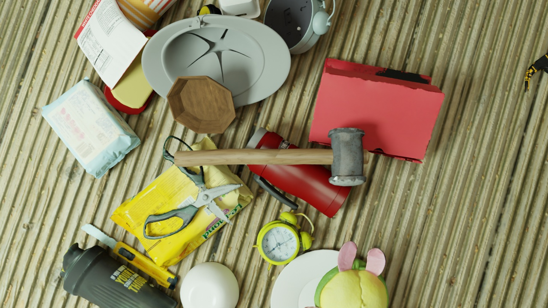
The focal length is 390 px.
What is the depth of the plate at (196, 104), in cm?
72.5
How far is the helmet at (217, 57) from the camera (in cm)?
73.8
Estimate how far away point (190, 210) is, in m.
0.713
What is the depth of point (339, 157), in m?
0.641
